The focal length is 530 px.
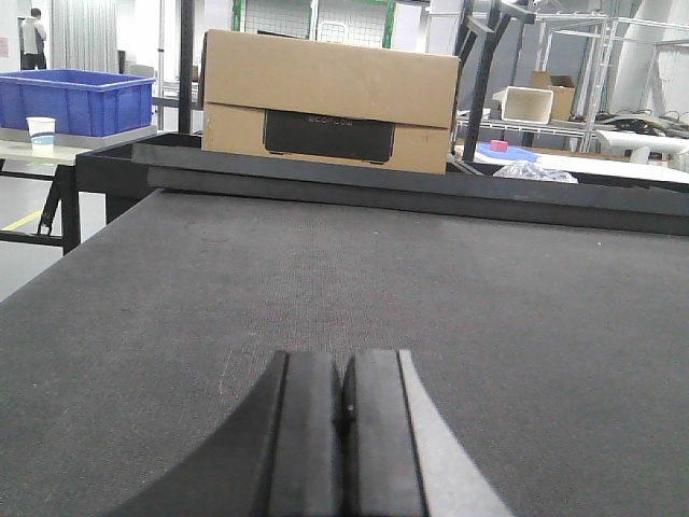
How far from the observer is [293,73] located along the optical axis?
3.125 ft

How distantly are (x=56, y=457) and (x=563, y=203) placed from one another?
93.1 centimetres

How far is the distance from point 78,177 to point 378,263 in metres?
0.967

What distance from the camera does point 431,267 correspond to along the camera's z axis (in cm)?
71.7

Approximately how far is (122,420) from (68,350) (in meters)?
0.112

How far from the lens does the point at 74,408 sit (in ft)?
1.221

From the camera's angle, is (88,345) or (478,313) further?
(478,313)

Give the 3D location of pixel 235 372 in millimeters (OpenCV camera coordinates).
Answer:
(-80, 112, 433)

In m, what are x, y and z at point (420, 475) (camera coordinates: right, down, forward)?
(0.013, 0.035, 0.078)

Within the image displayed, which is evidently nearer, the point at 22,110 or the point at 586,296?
the point at 586,296

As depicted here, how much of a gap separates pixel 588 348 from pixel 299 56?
0.674m

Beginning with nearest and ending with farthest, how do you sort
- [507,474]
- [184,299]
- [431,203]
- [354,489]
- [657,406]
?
[354,489] < [507,474] < [657,406] < [184,299] < [431,203]

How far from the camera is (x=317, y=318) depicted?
54.0 centimetres

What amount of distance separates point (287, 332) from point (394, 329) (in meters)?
0.108

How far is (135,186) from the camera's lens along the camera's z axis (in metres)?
1.355

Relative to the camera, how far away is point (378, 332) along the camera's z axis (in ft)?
1.719

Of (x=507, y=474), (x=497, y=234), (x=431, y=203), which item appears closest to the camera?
(x=507, y=474)

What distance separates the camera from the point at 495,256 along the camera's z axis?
2.604 ft

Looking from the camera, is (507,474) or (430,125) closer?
(507,474)

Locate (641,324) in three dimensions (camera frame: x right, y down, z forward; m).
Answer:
(0.348, 0.102, 0.604)

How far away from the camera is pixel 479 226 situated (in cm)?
95.6

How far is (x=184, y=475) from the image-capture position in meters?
0.075

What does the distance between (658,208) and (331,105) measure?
2.134 ft
